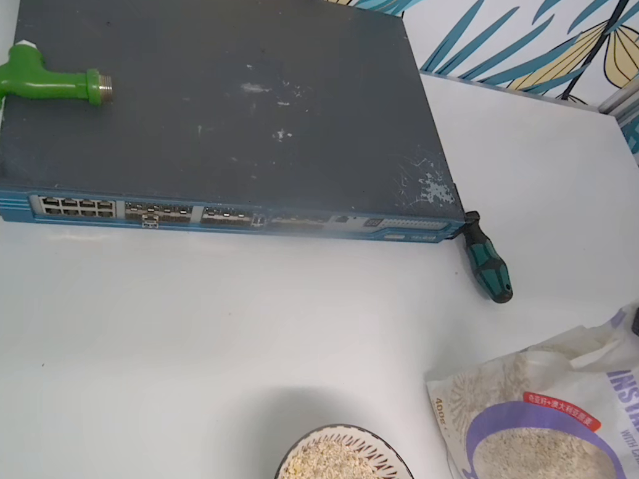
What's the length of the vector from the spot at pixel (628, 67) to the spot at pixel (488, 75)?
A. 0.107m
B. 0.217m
B.

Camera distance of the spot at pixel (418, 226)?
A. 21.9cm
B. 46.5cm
B.

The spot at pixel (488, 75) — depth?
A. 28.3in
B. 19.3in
A.

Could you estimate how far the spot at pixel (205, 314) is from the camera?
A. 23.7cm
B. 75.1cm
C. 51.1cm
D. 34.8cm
D.

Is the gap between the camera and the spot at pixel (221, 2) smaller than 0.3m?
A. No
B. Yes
A.

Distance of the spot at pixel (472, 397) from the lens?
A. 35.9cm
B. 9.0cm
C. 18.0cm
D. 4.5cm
A.

